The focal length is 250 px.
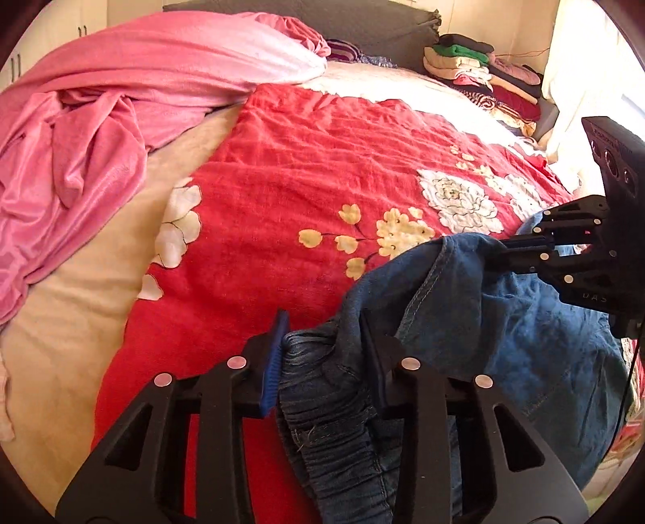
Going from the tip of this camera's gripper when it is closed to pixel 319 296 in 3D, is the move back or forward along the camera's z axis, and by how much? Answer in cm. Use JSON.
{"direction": "forward", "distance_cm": 3.2}

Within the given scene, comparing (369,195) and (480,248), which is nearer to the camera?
(480,248)

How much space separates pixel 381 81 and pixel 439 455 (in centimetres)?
110.5

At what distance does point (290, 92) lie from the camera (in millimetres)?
417

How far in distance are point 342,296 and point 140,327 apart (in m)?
0.143

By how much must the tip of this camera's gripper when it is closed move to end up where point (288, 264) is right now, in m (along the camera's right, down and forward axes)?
(-0.023, -0.030, 0.041)

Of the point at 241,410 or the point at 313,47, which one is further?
the point at 313,47

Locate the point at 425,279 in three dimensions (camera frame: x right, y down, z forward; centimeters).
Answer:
(5.8, 1.3, 12.9)

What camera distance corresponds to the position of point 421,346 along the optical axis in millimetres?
117

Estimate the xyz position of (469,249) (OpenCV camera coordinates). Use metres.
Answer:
(0.101, -0.005, 0.149)

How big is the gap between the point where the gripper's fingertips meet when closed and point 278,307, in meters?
0.037

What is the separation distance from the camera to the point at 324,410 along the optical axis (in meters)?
0.099

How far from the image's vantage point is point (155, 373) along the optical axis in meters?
0.112

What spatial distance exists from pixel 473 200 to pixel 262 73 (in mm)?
491

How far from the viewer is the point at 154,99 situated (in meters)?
0.273

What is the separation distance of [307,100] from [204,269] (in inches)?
15.97

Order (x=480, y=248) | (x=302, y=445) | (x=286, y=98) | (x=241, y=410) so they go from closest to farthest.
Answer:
1. (x=241, y=410)
2. (x=302, y=445)
3. (x=480, y=248)
4. (x=286, y=98)

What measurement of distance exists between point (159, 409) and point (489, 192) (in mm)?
371

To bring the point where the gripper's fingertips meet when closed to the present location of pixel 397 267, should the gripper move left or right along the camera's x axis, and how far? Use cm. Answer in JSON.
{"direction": "right", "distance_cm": 4.1}

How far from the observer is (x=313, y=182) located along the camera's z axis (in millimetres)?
205

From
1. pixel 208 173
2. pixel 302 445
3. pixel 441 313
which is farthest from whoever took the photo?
pixel 208 173

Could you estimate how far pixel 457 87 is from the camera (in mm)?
1164

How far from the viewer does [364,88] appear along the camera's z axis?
646mm

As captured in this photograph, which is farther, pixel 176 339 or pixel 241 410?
pixel 176 339

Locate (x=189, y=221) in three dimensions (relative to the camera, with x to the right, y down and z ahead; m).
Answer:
(-0.102, -0.027, 0.171)

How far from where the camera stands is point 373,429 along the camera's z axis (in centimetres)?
9.7

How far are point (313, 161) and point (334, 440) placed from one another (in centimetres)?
25.0
